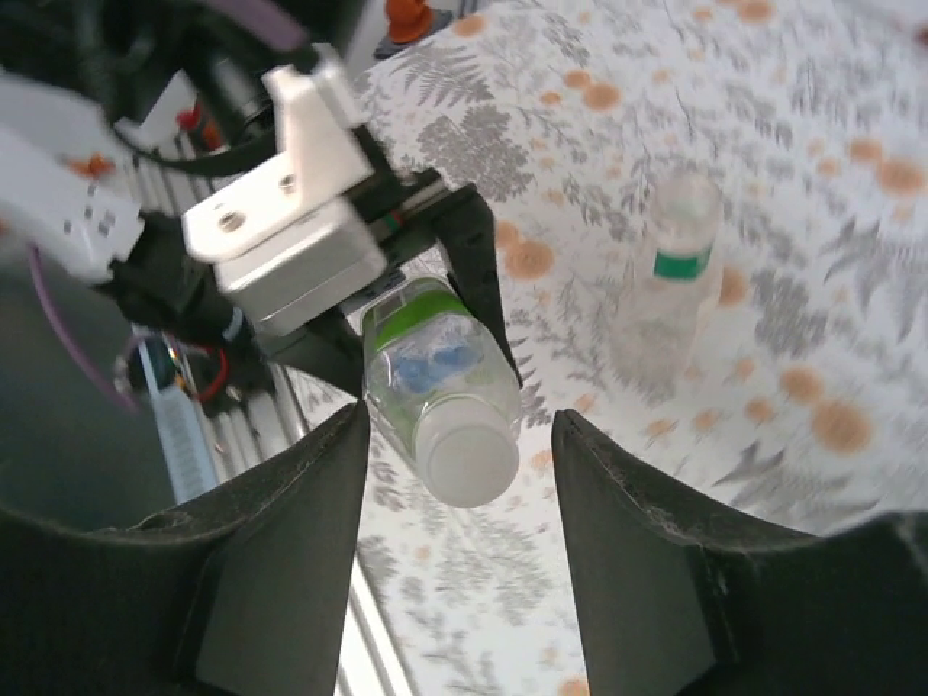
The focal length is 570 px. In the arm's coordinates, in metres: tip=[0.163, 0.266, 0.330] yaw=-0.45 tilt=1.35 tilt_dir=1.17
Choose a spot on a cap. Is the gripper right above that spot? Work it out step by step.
Cap: pixel (466, 456)
Spot straight below the gripper: (480, 452)
Offset right in the picture ≈ -0.004 m
Offset up in the picture ≈ -0.001 m
Picture right, in the arm's axes = (cos(yaw), sin(yaw)) = (cos(-0.45), sin(-0.45)) = (0.900, -0.435)
Picture up, in the arm's axes = (-sin(yaw), cos(yaw)) = (0.435, 0.900)
Move = offset right × picture right + offset up × picture up = -0.004 × (0.900, -0.435) + (-0.001) × (0.435, 0.900) = (-0.004, 0.001) m
Target = tip + move = (0.163, 0.266) + (-0.004, 0.001) = (0.159, 0.267) m
Length of the move = √((-0.004)² + 0.001²) = 0.004 m
Lined up (within 0.02 m)? 0.004 < 0.02, so yes
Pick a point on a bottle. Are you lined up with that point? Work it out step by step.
Bottle: pixel (440, 380)
Spot straight below the gripper: (480, 452)
Offset right in the picture ≈ -0.015 m
Offset up in the picture ≈ 0.029 m
Picture right, in the arm's axes = (cos(yaw), sin(yaw)) = (cos(-0.45), sin(-0.45)) = (0.900, -0.435)
Picture up, in the arm's axes = (-sin(yaw), cos(yaw)) = (0.435, 0.900)
Move = offset right × picture right + offset up × picture up = -0.015 × (0.900, -0.435) + 0.029 × (0.435, 0.900) = (-0.001, 0.033) m
Target = tip + move = (0.163, 0.266) + (-0.001, 0.033) = (0.162, 0.299) m
Length of the move = √((-0.001)² + 0.033²) = 0.033 m
Lined up (within 0.02 m)? 0.033 ≥ 0.02, so no
